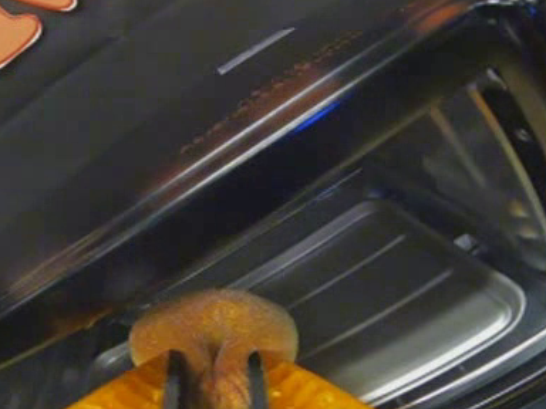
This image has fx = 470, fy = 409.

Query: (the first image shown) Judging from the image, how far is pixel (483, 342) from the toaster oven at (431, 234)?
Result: approximately 0.071 m
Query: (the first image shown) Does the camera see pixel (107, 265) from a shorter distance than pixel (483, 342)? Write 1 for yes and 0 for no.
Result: 1
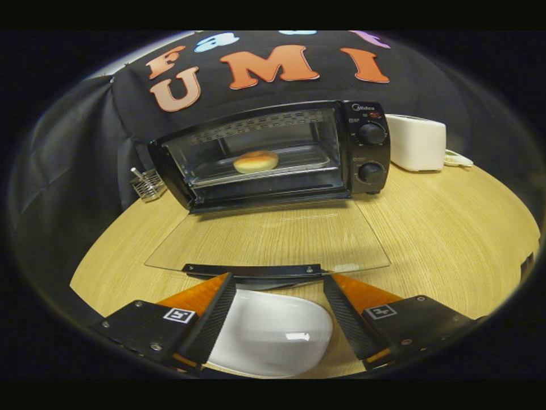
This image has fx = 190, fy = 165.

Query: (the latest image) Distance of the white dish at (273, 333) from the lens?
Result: approximately 0.129 m
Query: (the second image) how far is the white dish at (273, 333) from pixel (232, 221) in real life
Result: approximately 0.229 m
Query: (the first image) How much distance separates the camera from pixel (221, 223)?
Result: approximately 0.107 m
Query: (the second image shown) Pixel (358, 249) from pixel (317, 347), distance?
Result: approximately 0.137 m
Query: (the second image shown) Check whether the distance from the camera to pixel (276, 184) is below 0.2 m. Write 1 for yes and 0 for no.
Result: 0
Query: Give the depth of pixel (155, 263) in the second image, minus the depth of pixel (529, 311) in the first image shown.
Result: 0.123 m
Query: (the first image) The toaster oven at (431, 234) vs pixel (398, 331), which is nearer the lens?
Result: pixel (398, 331)
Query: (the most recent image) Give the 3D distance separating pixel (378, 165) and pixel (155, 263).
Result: approximately 0.405 m
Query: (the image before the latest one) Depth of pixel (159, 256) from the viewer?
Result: approximately 0.108 m
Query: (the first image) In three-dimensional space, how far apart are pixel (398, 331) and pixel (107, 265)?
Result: approximately 0.123 m
